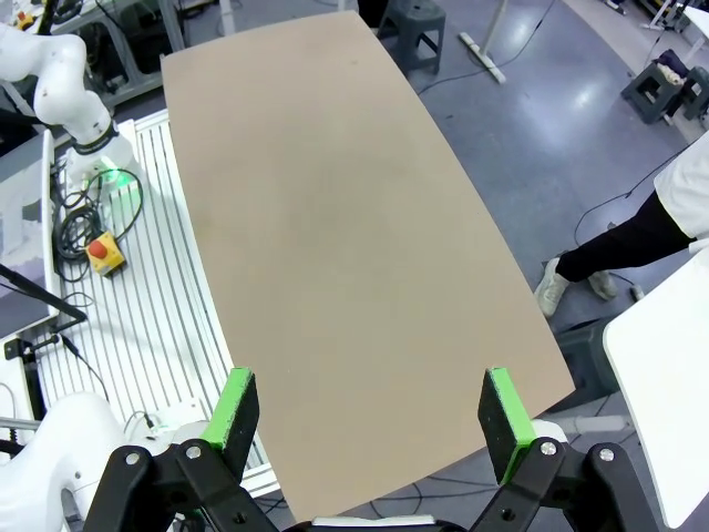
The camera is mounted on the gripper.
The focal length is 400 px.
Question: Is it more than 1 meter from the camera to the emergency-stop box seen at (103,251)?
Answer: No.

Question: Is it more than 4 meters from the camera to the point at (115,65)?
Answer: No.

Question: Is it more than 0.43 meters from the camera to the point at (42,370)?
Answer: Yes.

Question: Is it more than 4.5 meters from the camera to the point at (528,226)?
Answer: No.

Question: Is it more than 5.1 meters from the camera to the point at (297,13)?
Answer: No.

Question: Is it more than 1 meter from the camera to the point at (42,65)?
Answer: No.

